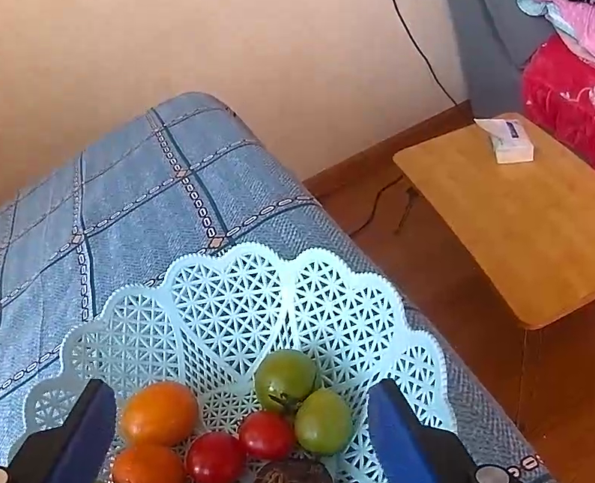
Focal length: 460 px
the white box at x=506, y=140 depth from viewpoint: 96.1 cm
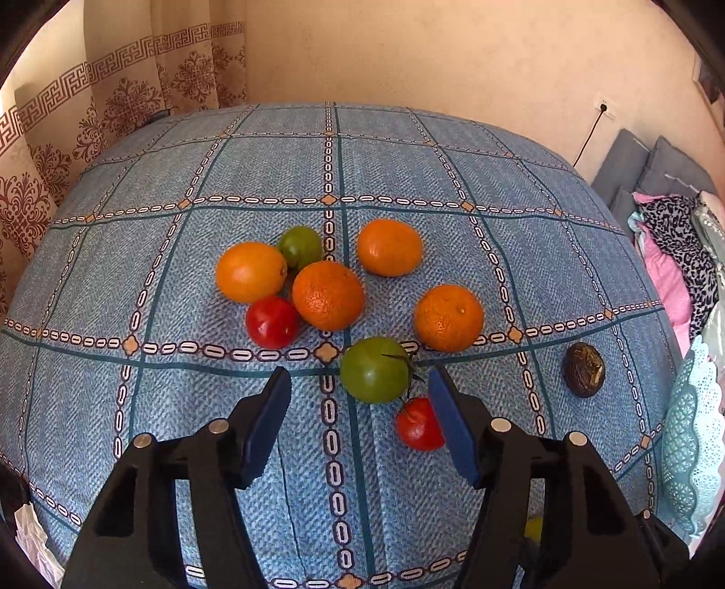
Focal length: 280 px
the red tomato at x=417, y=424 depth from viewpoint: 11.6 cm
